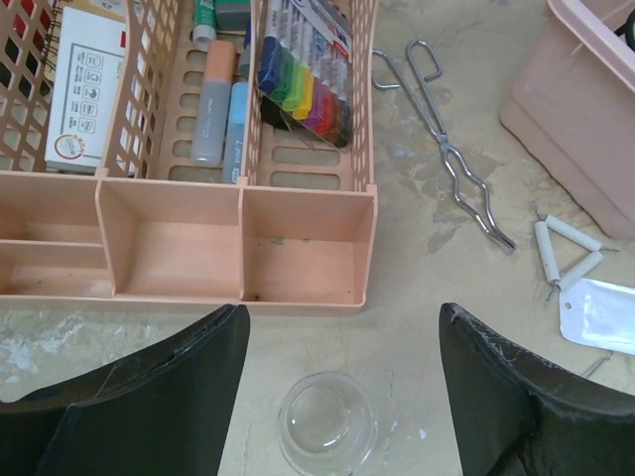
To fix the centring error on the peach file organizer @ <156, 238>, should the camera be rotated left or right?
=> Left
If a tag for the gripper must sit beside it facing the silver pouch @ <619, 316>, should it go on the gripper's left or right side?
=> Right
